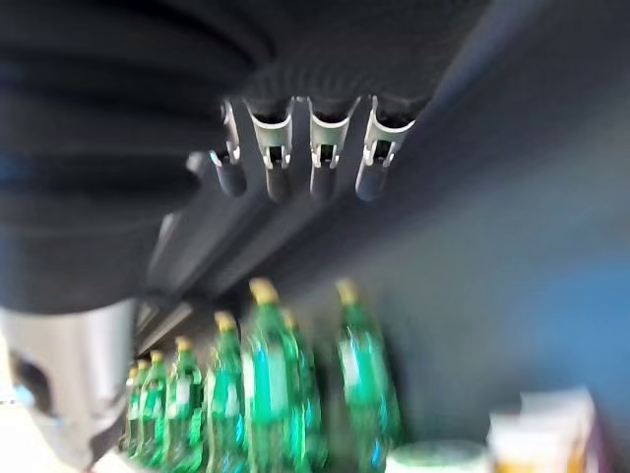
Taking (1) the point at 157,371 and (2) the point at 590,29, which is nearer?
(2) the point at 590,29

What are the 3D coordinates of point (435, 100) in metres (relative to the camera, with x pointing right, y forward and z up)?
(0.147, 0.338, 0.164)

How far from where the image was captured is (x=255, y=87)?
0.070 meters

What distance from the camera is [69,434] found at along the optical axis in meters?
0.137

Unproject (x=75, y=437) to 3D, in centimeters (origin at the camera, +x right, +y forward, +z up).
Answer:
(-10.1, 14.0, -8.4)

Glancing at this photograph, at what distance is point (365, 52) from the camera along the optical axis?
0.063 meters

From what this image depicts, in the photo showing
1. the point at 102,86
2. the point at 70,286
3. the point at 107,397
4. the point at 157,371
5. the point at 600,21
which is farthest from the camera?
the point at 157,371

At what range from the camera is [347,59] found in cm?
6.5

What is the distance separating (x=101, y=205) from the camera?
5.9 centimetres

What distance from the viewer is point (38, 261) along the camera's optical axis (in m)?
0.068

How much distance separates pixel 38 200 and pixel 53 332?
6.5 cm

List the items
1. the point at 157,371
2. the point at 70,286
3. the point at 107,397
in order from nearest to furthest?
1. the point at 70,286
2. the point at 107,397
3. the point at 157,371

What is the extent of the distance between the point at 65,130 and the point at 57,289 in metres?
0.047

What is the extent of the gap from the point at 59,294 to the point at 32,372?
0.051m

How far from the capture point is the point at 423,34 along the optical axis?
2.42 inches

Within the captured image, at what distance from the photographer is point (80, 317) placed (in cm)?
9.8

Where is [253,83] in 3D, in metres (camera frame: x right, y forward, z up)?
(-0.010, 0.068, 0.037)

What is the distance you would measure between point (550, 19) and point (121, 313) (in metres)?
0.326

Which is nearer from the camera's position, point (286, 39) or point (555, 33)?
point (286, 39)

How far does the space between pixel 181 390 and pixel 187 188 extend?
629mm

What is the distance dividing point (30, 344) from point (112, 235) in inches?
2.57

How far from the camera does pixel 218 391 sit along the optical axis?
476 millimetres

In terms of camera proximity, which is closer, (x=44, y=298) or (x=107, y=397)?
(x=44, y=298)
